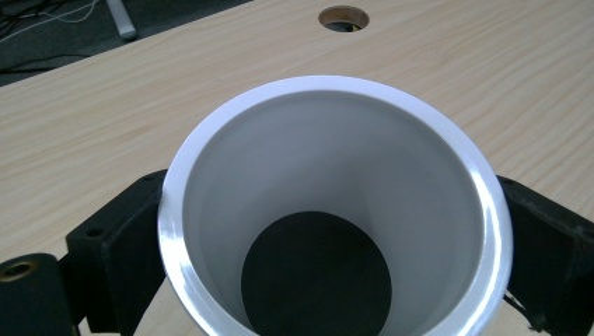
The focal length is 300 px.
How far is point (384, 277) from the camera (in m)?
0.121
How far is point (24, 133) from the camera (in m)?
0.213
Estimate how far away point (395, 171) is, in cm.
9.8
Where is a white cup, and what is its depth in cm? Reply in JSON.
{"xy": [327, 143], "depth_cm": 10.2}
